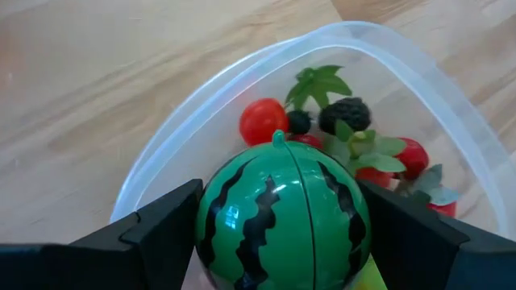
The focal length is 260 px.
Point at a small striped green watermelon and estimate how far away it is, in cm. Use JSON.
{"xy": [284, 225], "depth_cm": 7.2}
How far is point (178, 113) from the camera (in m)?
0.14
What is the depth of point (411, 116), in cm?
17.7
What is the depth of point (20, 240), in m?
0.12
